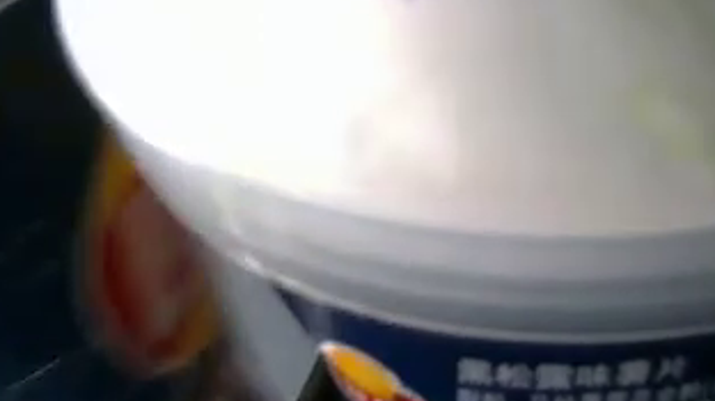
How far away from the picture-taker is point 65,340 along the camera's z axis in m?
0.100

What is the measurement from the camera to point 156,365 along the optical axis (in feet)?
0.370

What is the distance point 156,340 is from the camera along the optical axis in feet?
0.365

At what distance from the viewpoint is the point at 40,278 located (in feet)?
0.308

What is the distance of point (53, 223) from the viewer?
92 mm

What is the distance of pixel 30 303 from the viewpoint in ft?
0.309
